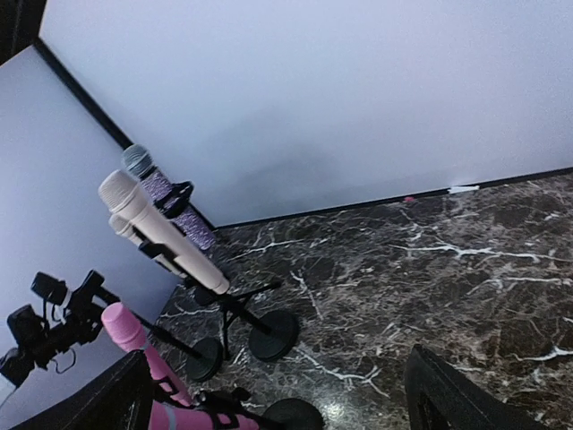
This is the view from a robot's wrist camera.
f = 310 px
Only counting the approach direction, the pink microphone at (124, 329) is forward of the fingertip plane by 17.7 centimetres.
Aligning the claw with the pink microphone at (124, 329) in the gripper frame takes 19.5 centimetres to the left and 18.5 centimetres down.
